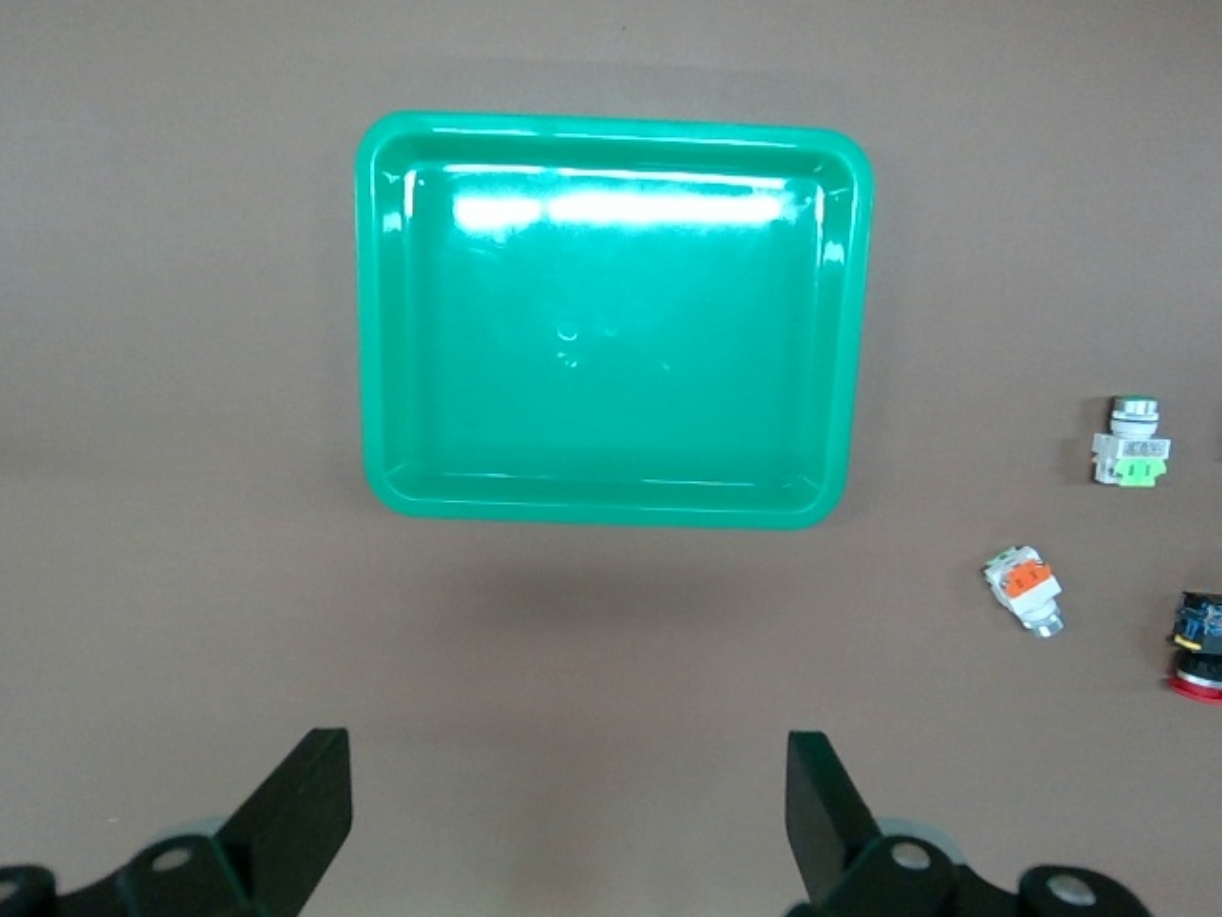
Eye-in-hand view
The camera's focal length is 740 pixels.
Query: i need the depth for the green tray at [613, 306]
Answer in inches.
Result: 20.2 in
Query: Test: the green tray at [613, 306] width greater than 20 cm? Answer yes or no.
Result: Yes
